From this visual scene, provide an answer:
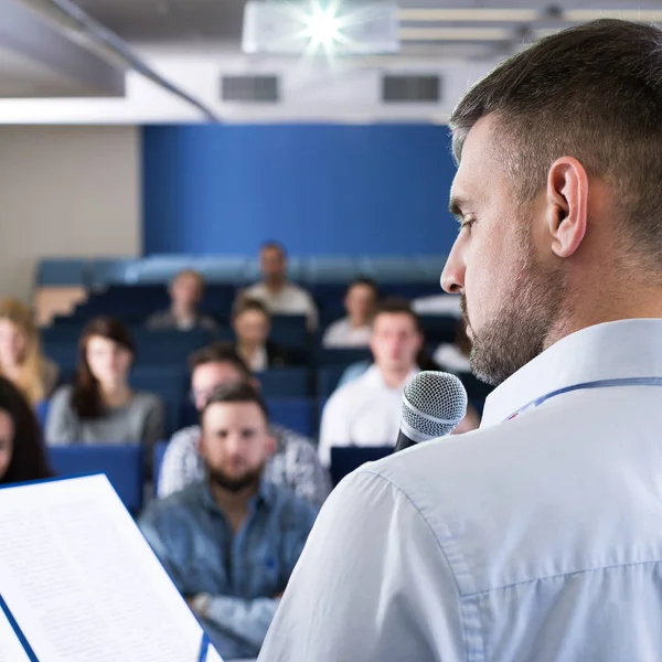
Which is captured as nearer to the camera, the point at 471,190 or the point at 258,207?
the point at 471,190

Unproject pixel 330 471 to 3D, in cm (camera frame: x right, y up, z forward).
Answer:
(0, -53, 388)

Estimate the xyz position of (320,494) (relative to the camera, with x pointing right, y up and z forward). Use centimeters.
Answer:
(-4, -65, 403)

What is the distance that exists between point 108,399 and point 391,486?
4990 mm

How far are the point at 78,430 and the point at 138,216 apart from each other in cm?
1012

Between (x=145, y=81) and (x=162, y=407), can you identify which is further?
(x=145, y=81)

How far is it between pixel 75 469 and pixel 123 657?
314cm

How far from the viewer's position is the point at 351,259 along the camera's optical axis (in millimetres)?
15008

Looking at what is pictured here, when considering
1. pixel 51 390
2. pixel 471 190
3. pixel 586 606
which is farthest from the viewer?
pixel 51 390

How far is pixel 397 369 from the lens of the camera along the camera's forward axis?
517 centimetres

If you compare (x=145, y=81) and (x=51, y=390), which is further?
(x=145, y=81)

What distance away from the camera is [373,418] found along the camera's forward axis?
5.08m

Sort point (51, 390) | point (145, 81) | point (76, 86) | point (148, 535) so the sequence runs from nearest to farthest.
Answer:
point (148, 535) → point (76, 86) → point (51, 390) → point (145, 81)

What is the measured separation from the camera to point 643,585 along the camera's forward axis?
71 cm

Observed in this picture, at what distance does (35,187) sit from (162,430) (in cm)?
1014

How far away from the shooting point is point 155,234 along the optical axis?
15227mm

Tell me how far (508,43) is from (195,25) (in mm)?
4387

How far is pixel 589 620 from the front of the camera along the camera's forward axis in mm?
697

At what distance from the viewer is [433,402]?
115cm

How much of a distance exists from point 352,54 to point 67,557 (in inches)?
288

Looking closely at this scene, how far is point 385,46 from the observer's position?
650cm

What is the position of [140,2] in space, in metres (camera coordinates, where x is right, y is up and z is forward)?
(-1.22, 2.10, 6.56)

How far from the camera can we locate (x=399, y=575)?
2.17ft
